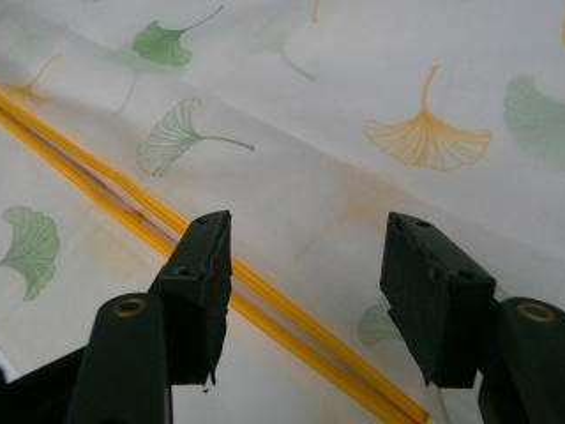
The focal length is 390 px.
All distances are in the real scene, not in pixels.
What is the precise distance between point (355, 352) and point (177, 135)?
140mm

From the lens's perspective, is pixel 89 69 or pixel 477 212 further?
pixel 89 69

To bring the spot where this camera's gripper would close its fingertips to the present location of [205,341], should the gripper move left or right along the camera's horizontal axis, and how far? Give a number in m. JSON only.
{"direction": "left", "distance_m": 0.020}

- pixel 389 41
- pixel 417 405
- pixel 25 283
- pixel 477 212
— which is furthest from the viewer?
pixel 389 41

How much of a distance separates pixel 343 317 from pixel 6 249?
0.174 metres

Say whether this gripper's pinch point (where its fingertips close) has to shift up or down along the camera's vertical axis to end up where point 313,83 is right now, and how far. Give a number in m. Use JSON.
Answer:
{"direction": "up", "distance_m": 0.075}

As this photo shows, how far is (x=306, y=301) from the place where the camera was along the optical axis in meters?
0.156

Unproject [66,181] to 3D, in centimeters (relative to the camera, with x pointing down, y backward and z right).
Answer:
(-1.7, -20.6, -11.9)

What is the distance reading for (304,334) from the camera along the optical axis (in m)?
0.151

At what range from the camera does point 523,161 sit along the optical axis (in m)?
0.166

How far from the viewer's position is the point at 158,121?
0.212 meters

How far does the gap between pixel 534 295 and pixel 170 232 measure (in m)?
0.152

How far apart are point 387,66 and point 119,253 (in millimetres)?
165

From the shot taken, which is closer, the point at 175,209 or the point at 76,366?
the point at 76,366

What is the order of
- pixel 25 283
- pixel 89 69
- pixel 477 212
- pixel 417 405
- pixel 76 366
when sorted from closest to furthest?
1. pixel 76 366
2. pixel 417 405
3. pixel 477 212
4. pixel 25 283
5. pixel 89 69

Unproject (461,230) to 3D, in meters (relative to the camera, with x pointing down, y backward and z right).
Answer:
(0.008, -0.158, 0.073)

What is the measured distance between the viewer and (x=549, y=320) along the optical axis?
0.209 ft

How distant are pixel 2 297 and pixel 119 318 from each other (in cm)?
16.2

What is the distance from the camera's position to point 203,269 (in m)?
0.075

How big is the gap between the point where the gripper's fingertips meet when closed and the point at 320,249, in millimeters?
54

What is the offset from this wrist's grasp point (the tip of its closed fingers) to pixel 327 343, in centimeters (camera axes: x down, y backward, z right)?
(4.4, -3.5, 1.2)

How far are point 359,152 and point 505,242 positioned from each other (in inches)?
2.81

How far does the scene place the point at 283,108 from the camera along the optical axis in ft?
0.658

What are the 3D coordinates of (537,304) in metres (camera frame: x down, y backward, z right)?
(0.016, -0.068, 0.044)

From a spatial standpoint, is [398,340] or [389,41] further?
[389,41]

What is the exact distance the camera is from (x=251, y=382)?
146mm

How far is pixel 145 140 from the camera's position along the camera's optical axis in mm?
208
